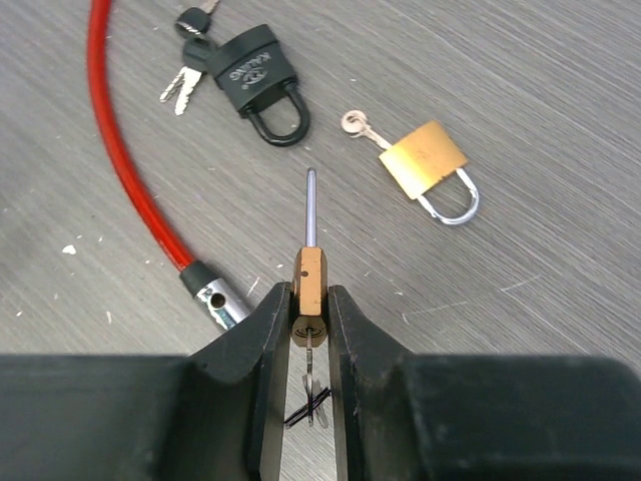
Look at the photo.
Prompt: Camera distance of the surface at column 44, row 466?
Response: 2.9 cm

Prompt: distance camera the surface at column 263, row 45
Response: 28.6 cm

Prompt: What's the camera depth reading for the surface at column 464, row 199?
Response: 27.7 cm

